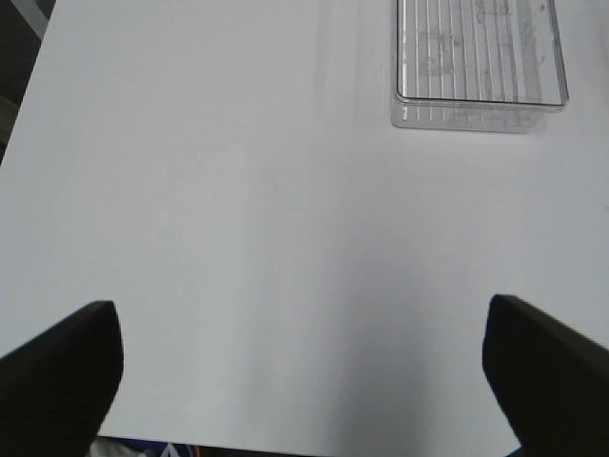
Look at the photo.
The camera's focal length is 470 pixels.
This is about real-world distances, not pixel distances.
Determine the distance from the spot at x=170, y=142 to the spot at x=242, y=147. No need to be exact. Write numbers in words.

sixty-two millimetres

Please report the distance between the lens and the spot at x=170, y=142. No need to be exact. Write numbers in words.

four hundred six millimetres

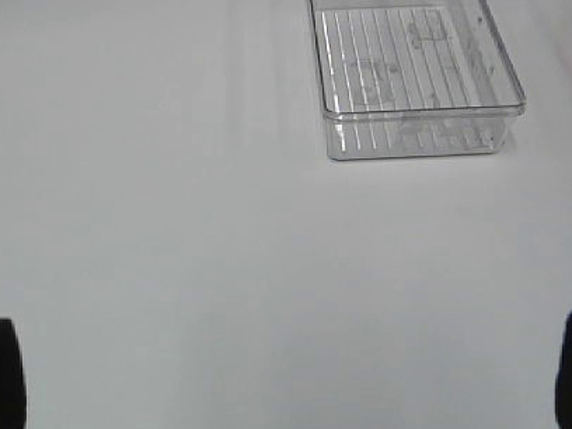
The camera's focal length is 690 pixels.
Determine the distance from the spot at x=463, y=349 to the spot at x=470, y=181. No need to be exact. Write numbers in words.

one hundred twenty-seven millimetres

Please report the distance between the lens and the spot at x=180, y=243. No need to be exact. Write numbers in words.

four hundred thirty-six millimetres

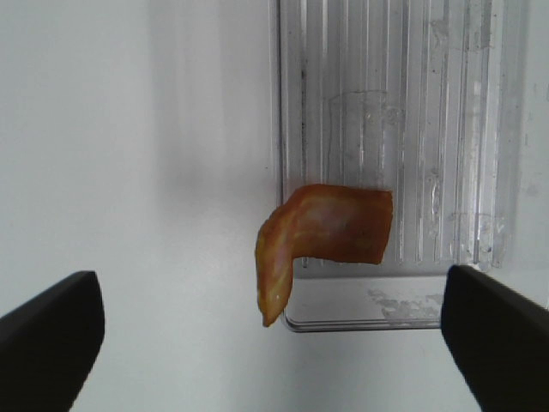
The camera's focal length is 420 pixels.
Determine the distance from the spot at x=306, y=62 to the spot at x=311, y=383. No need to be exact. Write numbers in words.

one hundred eighty-seven millimetres

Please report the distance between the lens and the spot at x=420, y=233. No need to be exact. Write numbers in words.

two hundred forty-five millimetres

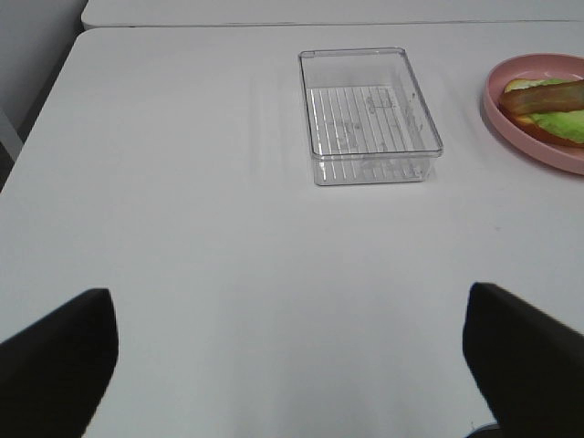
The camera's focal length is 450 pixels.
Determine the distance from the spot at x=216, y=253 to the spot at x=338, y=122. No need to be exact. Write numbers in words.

two hundred thirty-one millimetres

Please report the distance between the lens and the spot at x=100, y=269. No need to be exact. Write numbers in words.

four hundred twelve millimetres

